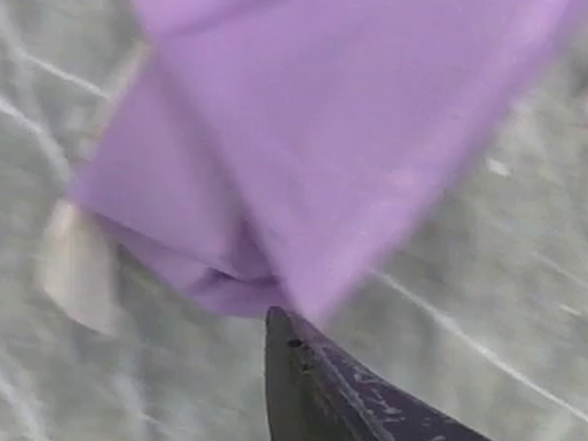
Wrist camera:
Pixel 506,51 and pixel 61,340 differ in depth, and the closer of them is pixel 506,51.
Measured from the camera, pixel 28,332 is 26.8 cm away.
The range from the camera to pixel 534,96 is 28.3 cm.
